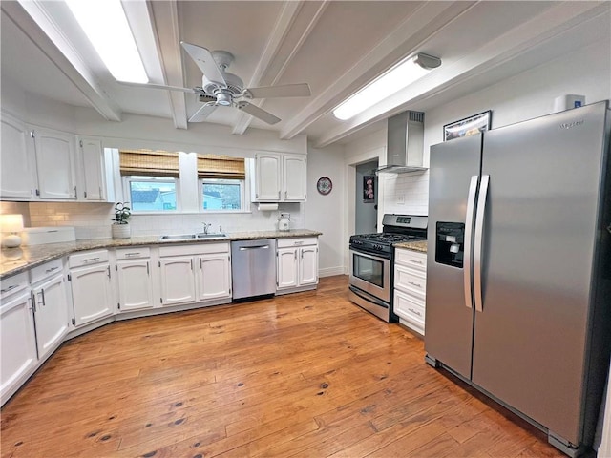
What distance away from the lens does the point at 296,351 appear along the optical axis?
2457 millimetres

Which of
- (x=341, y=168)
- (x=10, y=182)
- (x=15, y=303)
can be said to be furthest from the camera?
(x=341, y=168)

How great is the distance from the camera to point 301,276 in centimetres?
404

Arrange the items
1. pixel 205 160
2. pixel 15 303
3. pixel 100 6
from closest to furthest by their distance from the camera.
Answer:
pixel 100 6 < pixel 15 303 < pixel 205 160

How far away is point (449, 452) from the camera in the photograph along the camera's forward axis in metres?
1.45

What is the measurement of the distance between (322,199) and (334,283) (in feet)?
5.14

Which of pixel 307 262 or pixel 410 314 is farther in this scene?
pixel 307 262

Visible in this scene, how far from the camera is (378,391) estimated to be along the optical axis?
6.32ft

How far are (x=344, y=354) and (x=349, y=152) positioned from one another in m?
3.60

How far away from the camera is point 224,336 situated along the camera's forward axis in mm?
2734

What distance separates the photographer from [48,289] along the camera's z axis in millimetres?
2260

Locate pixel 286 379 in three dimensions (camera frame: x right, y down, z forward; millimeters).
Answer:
(-147, 1190, 2066)

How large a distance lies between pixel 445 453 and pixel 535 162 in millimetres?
1705

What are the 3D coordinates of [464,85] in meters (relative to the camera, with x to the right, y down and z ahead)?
(1.51, -1.36, 2.48)

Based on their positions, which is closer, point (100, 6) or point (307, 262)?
point (100, 6)

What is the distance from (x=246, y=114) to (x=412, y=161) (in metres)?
2.12

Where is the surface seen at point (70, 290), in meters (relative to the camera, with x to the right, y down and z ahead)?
(-2.37, 0.62, 2.63)

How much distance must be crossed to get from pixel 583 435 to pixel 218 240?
137 inches

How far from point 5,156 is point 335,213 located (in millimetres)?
4286

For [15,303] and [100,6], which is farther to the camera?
[15,303]

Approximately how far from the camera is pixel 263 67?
2170 mm

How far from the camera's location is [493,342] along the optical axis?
5.66 feet

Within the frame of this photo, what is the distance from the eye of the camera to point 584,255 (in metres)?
1.30
